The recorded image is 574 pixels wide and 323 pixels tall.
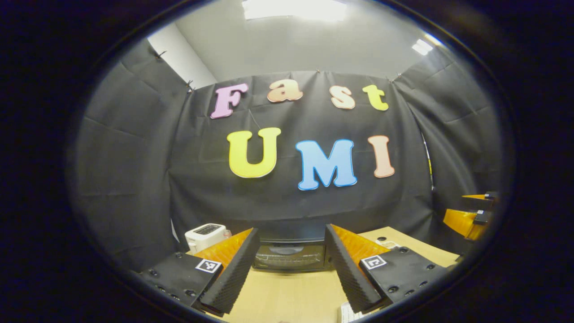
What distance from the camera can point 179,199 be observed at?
2.631ft

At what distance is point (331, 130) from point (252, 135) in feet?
1.717

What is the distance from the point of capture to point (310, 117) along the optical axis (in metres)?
0.914

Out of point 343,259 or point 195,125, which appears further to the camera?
point 195,125

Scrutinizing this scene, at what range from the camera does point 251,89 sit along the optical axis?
3.299 feet

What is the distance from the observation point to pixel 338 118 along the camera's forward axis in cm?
90.6

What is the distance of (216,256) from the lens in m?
0.077

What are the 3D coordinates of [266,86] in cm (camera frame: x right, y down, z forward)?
(-17.0, -73.2, 100.0)

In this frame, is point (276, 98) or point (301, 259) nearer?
point (301, 259)

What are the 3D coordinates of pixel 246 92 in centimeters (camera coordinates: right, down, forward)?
(-33.6, -67.6, 100.3)

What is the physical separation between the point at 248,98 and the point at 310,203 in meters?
0.968

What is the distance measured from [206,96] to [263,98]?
1.851 ft

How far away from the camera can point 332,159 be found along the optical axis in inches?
33.72

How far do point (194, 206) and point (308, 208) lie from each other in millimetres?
782

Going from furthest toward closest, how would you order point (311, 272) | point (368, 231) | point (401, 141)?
point (401, 141) → point (368, 231) → point (311, 272)

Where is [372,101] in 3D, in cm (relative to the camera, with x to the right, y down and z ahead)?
(70.4, -60.1, 91.7)

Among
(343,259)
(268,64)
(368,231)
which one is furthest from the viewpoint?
(268,64)

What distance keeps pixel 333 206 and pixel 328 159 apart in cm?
32.8

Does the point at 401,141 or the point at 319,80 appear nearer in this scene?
the point at 401,141

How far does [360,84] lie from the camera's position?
94.3cm

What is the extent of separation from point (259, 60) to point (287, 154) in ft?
6.730

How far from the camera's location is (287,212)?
824 millimetres

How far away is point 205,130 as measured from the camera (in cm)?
93.7
